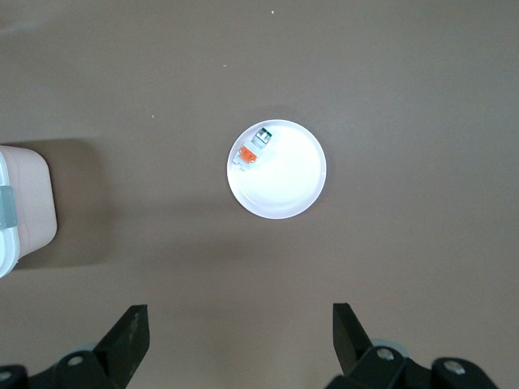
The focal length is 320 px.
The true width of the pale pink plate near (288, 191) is 19 cm.
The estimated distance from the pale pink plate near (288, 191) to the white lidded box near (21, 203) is 46 cm.
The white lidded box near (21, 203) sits 51 cm from the camera.
